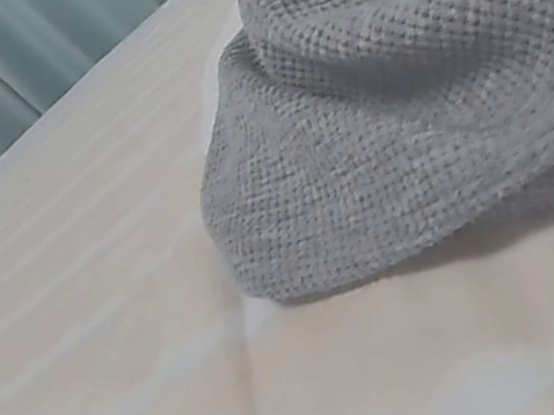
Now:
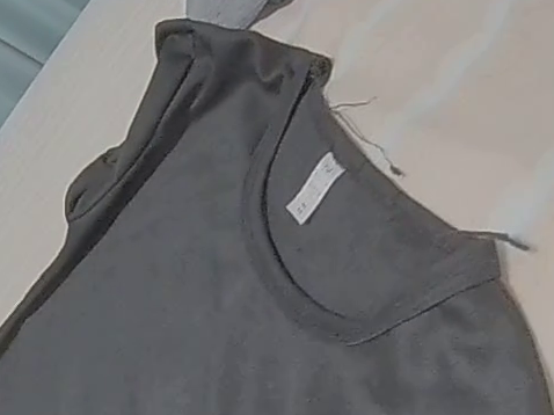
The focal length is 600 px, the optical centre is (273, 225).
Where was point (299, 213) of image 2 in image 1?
out of view
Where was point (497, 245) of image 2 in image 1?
out of view
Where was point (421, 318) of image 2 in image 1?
out of view
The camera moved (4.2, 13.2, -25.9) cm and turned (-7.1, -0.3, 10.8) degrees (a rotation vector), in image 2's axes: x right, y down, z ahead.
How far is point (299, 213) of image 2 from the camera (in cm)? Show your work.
Match in image 1: out of view, so can't triangulate
Depth by eye ≈ 27.0 cm
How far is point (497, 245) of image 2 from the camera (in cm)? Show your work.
Match in image 1: out of view, so can't triangulate
Depth by eye ≈ 18.8 cm
